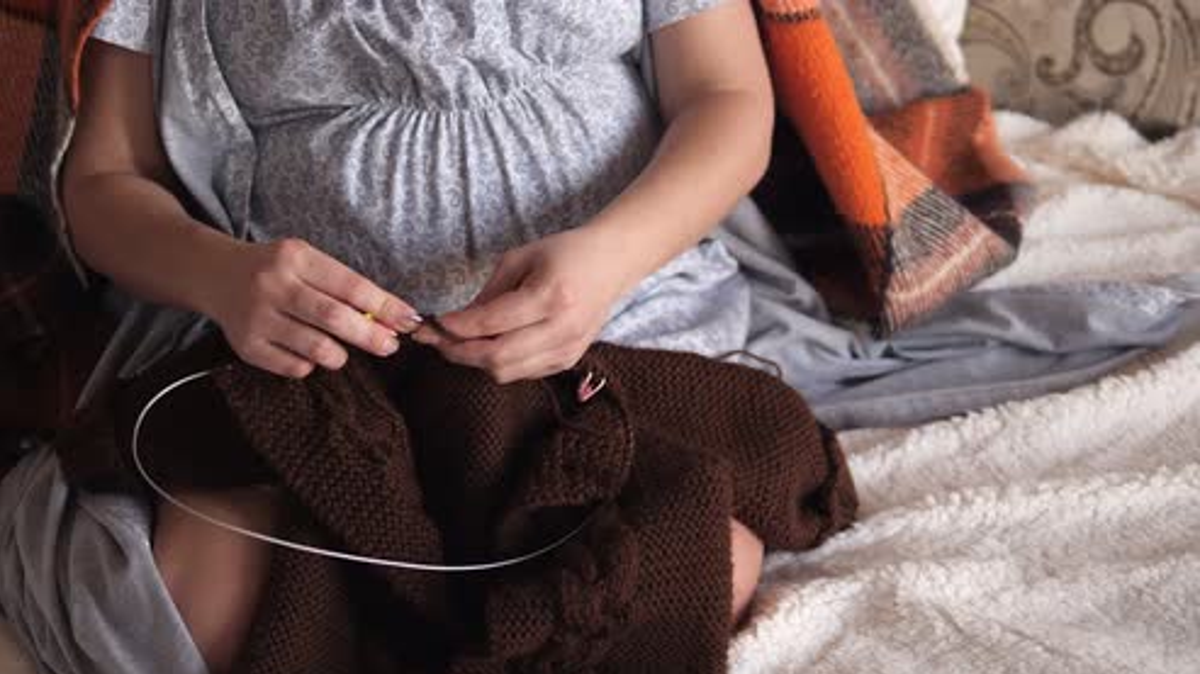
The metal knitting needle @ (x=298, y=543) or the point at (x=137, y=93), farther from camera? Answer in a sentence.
Comparing the metal knitting needle @ (x=298, y=543) with the point at (x=137, y=93), the object at greater depth is the point at (x=137, y=93).
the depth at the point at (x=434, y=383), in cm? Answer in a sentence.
The point at (x=434, y=383) has a depth from the camera of 154.2 cm.
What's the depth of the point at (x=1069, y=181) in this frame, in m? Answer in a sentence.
From the viewpoint of this photo, the point at (x=1069, y=181) is 2.061 m away.
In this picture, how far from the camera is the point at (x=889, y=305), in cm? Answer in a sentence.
In this image, the depth of the point at (x=889, y=305) is roughly 179.9 cm.
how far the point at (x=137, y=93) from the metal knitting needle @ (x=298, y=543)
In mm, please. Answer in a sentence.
distance from the point at (x=137, y=93) to the metal knitting needle @ (x=298, y=543) is roughly 451 mm
